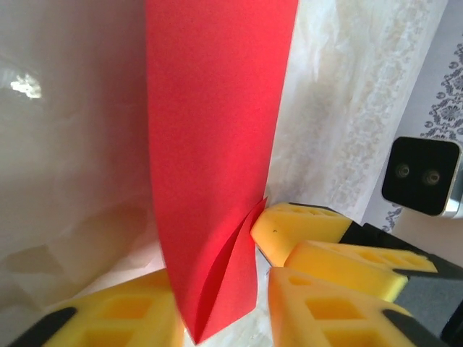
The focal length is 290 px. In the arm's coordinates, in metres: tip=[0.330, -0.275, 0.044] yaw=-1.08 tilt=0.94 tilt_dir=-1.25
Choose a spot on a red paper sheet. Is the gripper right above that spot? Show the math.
Red paper sheet: pixel (218, 53)
Going straight down, the gripper lands at: (210, 267)
Offset right in the image ≈ 0.019 m
Offset up in the image ≈ 0.065 m
Image right, in the arm's axes = (cos(yaw), sin(yaw)) = (cos(-1.08), sin(-1.08)) = (0.471, -0.882)
Image up, in the arm's axes = (-sin(yaw), cos(yaw)) = (0.882, 0.471)
Move = offset right * image right + offset up * image up = 0.019 * (0.471, -0.882) + 0.065 * (0.882, 0.471) = (0.066, 0.014) m
New position = tip + move = (0.330, -0.275) + (0.066, 0.014) = (0.396, -0.261) m
Distance to move = sqrt(0.066^2 + 0.014^2) = 0.067 m
Lined up (within 0.02 m)? 0.067 >= 0.02, so no
